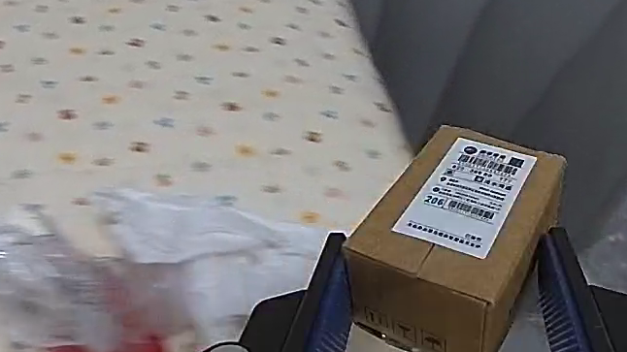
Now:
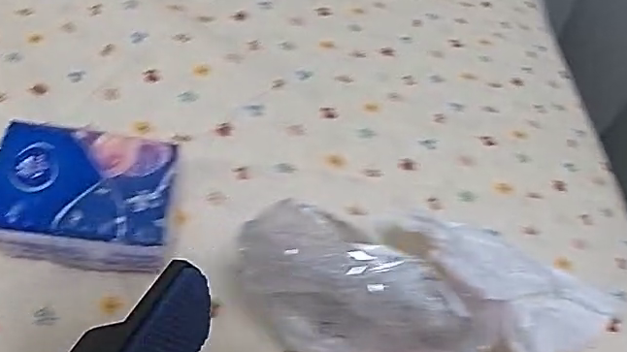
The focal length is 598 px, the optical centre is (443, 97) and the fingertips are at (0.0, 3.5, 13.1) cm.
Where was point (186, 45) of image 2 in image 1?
out of view
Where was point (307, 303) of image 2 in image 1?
out of view
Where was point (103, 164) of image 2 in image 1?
out of view
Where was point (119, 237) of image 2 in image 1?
out of view
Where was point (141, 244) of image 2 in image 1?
out of view
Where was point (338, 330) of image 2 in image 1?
[11, 315]
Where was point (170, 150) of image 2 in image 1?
out of view
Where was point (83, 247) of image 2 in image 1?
out of view
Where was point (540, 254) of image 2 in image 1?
[275, 210]
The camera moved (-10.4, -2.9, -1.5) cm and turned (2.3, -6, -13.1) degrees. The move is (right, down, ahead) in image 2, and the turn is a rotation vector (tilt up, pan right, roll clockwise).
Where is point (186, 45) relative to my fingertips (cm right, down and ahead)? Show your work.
Match in image 1: out of view, so can't triangulate
Depth ~ 28.4 cm
Right of the camera ~ -13.1 cm
Down from the camera ~ -2.7 cm
Offset = (right, down, depth) - fingertips = (-13.1, -2.7, 28.4) - (0.0, 3.5, 13.1) = (-13.1, -6.2, 15.3) cm
Would the fingertips close on that exact spot? no
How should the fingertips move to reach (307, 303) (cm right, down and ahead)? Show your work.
Match in image 1: out of view, so can't triangulate
Depth ~ 16.4 cm
Right of the camera ~ -4.0 cm
Down from the camera ~ 6.0 cm
Offset = (right, down, depth) - fingertips = (-4.0, 6.0, 16.4) - (0.0, 3.5, 13.1) = (-4.0, 2.5, 3.3) cm
Would the fingertips close on that exact spot? no
